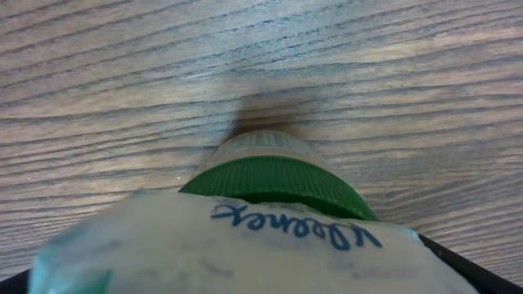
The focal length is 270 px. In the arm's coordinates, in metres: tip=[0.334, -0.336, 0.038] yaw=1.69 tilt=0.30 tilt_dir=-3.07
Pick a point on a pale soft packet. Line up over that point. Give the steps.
Pale soft packet: pixel (245, 261)
Spot straight below the gripper: (259, 199)
Offset right in the picture: about -0.003 m
Offset up in the picture: about 0.018 m, ignoring height (the point only appears below the landing spot because of the viewpoint)
Picture right, in the arm's axes = (cos(yaw), sin(yaw)) = (cos(1.69), sin(1.69)) = (-0.119, 0.993)
Picture up, in the arm's axes = (-sin(yaw), cos(yaw)) = (-0.993, -0.119)
Move = offset right * picture right + offset up * picture up = -0.003 * (-0.119, 0.993) + 0.018 * (-0.993, -0.119) = (-0.018, -0.005) m
Target = tip + move = (0.334, -0.336) + (-0.018, -0.005) = (0.316, -0.341) m
Length of the move = sqrt((-0.018)^2 + (-0.005)^2) = 0.019 m
Lined up already (within 0.02 m)? 0.019 < 0.02, so yes
